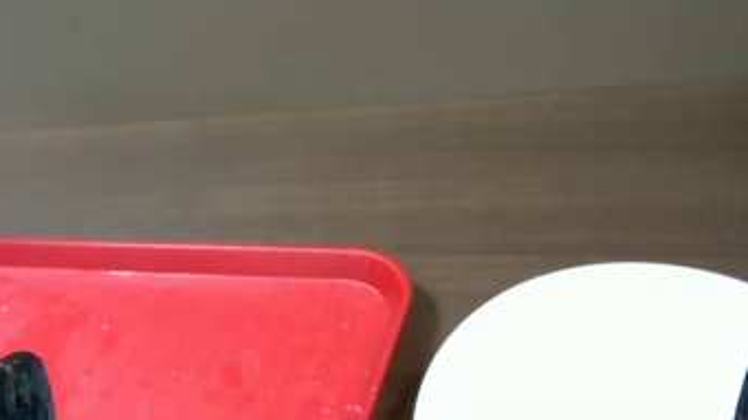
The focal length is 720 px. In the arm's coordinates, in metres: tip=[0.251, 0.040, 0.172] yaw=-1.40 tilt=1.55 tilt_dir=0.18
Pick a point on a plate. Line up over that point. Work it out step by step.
Plate: pixel (584, 379)
Where the gripper would land: below the image
Offset right in the image ≈ 0.055 m
Offset up in the image ≈ 0.168 m
Image right, in the arm's axes = (cos(yaw), sin(yaw)) = (cos(-1.40), sin(-1.40)) = (0.170, -0.985)
Image up, in the arm's axes = (-sin(yaw), cos(yaw)) = (0.985, 0.170)
Move = offset right × image right + offset up × image up = 0.055 × (0.170, -0.985) + 0.168 × (0.985, 0.170) = (0.175, -0.026) m
Target = tip + move = (0.251, 0.040) + (0.175, -0.026) = (0.426, 0.014) m
Length of the move = √(0.175² + (-0.026)²) = 0.177 m
Lined up to begin with (within 0.02 m)? 0.177 ≥ 0.02, so no
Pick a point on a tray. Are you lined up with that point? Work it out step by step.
Tray: pixel (212, 346)
Where the gripper would land: below the image
Offset right in the image ≈ -0.131 m
Offset up in the image ≈ 0.224 m
Image right, in the arm's axes = (cos(yaw), sin(yaw)) = (cos(-1.40), sin(-1.40)) = (0.170, -0.985)
Image up, in the arm's axes = (-sin(yaw), cos(yaw)) = (0.985, 0.170)
Move = offset right × image right + offset up × image up = -0.131 × (0.170, -0.985) + 0.224 × (0.985, 0.170) = (0.198, 0.167) m
Target = tip + move = (0.251, 0.040) + (0.198, 0.167) = (0.449, 0.207) m
Length of the move = √(0.198² + 0.167²) = 0.259 m
Lined up (within 0.02 m)? 0.259 ≥ 0.02, so no
